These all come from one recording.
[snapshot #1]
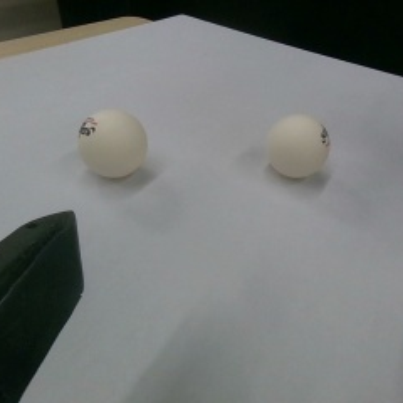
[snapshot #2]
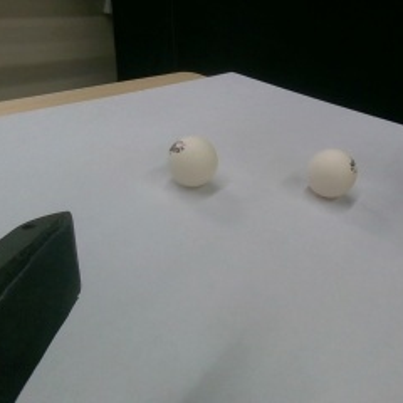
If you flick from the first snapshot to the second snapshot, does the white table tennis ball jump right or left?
Left
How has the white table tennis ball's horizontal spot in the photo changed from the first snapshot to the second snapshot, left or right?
Left
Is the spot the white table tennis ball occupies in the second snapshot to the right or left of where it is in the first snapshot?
Left
